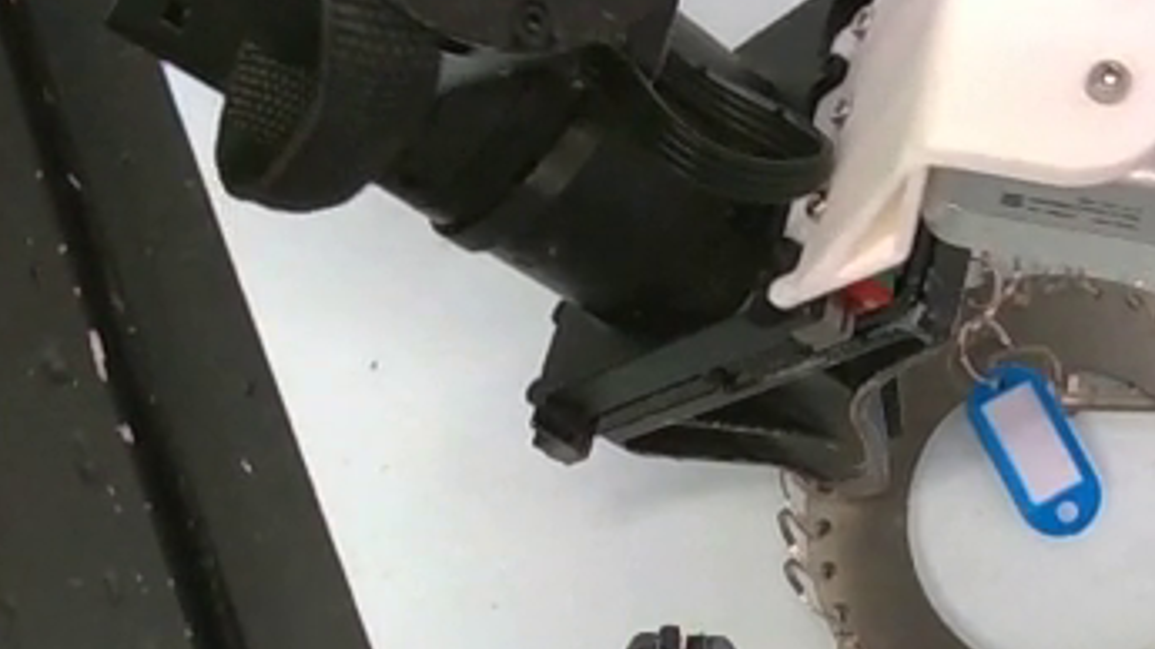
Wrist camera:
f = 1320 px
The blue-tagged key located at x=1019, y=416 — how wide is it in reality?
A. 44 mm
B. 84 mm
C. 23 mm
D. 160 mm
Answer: C.
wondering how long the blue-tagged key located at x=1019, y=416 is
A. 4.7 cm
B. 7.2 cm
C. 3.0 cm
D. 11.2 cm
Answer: A.
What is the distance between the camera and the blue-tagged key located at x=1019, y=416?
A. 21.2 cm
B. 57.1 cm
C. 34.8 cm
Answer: C.
